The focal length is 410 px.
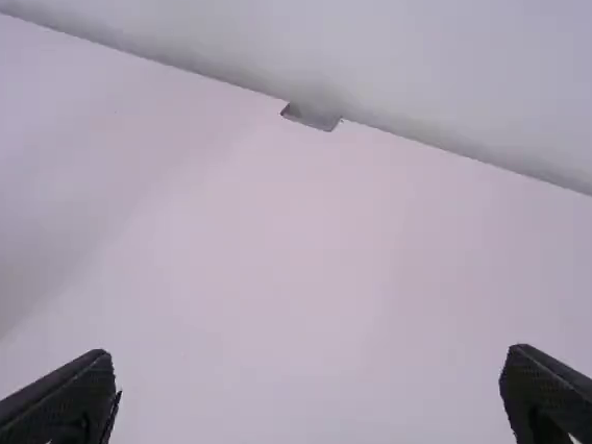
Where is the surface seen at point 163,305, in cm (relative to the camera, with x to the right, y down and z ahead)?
(-10.1, 6.4, 31.4)

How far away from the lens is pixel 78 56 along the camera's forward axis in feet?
1.778

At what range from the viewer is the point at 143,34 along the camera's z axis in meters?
0.552

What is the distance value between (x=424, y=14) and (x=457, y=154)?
0.479ft

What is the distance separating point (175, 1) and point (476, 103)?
0.370 m

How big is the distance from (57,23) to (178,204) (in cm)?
43.9

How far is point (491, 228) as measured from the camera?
37.0cm

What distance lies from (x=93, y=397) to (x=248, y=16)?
0.463 m

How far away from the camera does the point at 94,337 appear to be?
297mm

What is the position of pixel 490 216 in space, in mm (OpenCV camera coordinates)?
(184, -5, 380)

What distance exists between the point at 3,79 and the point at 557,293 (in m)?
0.639

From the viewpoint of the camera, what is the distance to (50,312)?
0.309 meters

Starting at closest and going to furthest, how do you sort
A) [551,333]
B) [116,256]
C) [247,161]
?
[551,333]
[116,256]
[247,161]

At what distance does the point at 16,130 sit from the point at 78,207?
5.88 inches

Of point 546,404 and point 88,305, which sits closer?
point 546,404

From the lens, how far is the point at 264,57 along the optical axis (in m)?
0.491

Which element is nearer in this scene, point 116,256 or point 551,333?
point 551,333

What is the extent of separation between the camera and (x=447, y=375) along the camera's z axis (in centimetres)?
28.3

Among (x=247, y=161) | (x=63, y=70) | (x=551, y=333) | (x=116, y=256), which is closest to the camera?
(x=551, y=333)

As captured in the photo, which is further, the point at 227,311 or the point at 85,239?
the point at 85,239

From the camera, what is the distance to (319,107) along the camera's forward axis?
49.8 centimetres

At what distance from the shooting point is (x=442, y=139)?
1.502 ft

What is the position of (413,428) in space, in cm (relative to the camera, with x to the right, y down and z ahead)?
(7.6, 13.4, 26.1)
